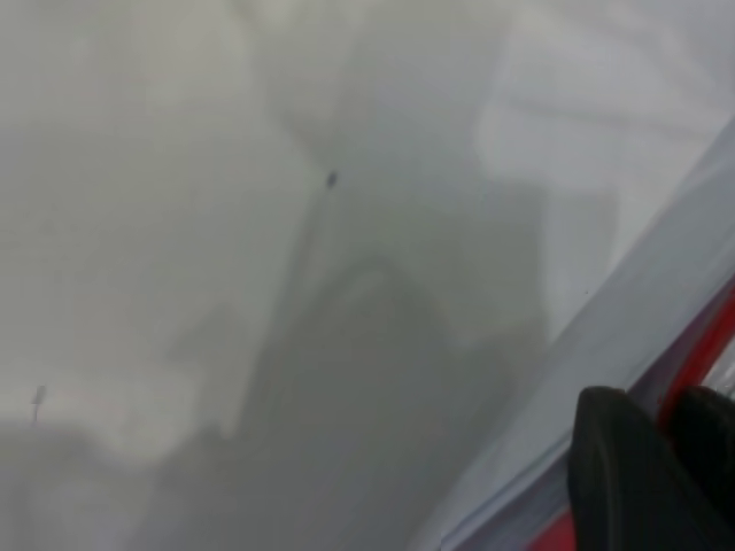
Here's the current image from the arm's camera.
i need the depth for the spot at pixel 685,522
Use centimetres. 8.6 centimetres
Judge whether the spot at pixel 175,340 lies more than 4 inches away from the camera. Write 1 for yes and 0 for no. 1
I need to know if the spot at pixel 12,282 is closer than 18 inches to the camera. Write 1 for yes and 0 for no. 1
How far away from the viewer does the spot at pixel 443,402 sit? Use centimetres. 29.9 centimetres
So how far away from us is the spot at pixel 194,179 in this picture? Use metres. 0.259 metres
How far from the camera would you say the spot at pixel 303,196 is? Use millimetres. 280 millimetres
